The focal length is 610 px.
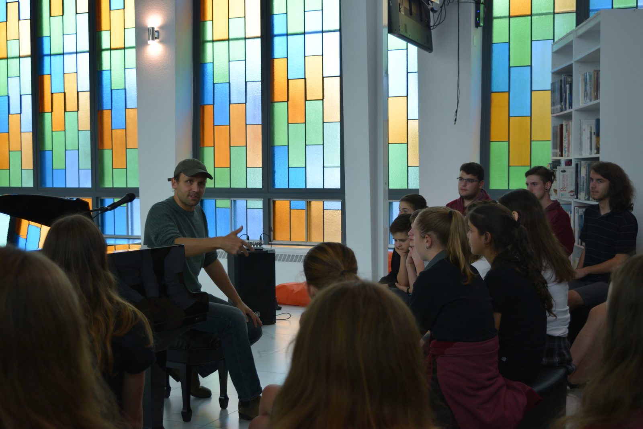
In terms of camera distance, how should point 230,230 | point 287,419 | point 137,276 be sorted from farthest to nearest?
point 230,230
point 137,276
point 287,419

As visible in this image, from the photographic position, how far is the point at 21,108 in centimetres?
834

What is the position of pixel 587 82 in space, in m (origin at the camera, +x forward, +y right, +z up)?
(4.82, 2.10, 1.04)

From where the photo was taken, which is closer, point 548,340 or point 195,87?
point 548,340

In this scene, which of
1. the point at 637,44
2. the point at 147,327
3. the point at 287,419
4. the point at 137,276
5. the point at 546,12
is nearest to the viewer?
the point at 287,419

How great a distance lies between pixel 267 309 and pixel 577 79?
11.1ft

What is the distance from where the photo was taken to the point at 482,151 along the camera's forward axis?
658 cm

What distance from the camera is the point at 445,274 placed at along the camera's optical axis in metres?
2.31

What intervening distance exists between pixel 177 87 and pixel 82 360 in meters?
6.53

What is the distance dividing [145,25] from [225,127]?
1484mm

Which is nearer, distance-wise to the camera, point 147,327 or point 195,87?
point 147,327

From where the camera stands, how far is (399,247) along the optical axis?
3834mm

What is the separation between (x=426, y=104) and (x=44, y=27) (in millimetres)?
5334

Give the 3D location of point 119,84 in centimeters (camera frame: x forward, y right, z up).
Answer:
(780, -259, 166)

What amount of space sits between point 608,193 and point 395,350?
11.7 feet

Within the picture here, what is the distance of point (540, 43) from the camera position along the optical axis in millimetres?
6379

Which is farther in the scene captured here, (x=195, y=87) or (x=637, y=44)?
(x=195, y=87)

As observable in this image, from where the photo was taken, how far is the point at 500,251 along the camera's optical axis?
8.70 feet

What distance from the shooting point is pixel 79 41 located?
800 centimetres

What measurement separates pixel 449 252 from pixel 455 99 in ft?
13.7

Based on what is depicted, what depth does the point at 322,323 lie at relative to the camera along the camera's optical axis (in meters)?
1.04

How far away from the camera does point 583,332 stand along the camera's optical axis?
148 inches

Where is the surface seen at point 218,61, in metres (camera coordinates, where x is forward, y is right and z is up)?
(7.46, -1.27, 1.87)
